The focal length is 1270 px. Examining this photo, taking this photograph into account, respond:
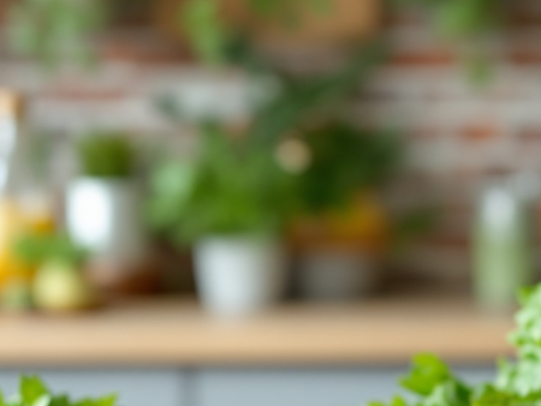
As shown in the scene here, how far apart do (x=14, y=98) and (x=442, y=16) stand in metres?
0.93

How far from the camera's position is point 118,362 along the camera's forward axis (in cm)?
226

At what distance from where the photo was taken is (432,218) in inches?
112

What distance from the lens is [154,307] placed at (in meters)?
2.70

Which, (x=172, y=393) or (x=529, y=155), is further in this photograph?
(x=529, y=155)

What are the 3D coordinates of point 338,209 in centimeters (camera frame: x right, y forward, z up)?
(14, 272, -1)

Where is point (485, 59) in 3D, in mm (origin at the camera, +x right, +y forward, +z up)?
(482, 2842, 324)

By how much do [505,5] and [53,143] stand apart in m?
1.08

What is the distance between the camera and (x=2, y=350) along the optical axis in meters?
2.26

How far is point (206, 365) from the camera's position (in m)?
2.26

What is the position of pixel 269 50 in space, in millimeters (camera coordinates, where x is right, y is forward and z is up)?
(0, 2928, 346)

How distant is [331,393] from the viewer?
7.32 feet

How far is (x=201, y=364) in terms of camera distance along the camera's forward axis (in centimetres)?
225

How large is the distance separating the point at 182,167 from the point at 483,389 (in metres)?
1.38

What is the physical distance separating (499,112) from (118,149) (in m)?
0.85

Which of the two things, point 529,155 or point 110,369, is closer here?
point 110,369

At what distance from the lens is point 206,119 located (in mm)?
2814

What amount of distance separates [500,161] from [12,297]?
111cm

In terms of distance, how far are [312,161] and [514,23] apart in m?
0.57

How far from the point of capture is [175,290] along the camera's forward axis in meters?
2.92

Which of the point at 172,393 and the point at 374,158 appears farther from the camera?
the point at 374,158
